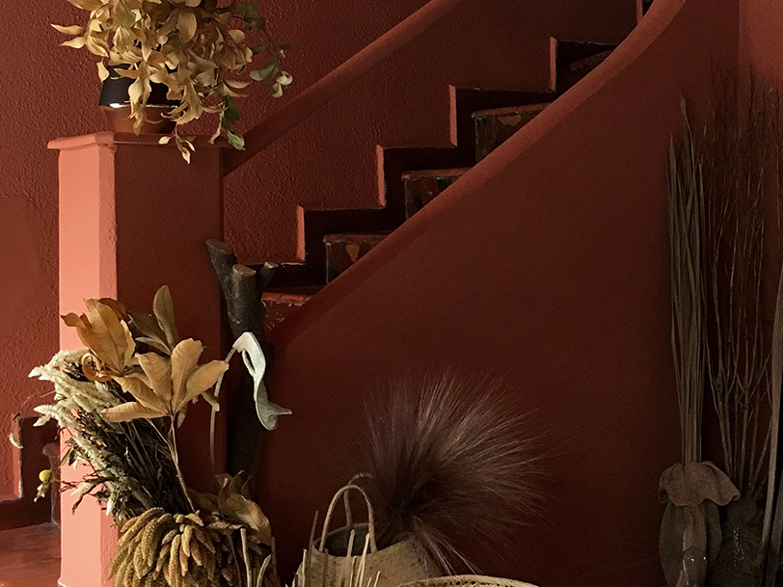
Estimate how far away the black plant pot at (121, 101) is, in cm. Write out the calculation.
Opposite edges: (98, 101), (177, 101)
Actual span ≈ 16.7 cm
Apparent span = 177 − 98 = 79 px
Focal length ≈ 1330 px
Distance from the camera = focal length × actual span ÷ apparent span = 1330 × 16.7 ÷ 79 = 281.2 cm
